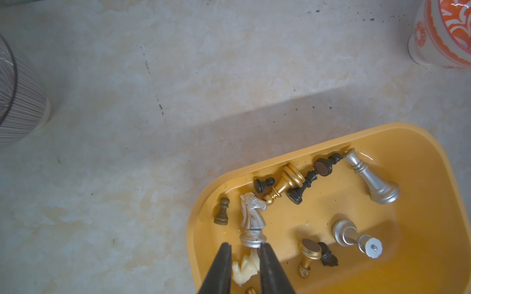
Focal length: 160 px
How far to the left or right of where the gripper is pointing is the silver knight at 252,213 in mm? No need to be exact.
14 to the right
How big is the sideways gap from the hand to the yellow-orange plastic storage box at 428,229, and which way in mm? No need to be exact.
199 to the right
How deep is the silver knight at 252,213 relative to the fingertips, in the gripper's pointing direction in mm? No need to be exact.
68
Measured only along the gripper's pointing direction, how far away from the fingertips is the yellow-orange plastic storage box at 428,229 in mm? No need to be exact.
58
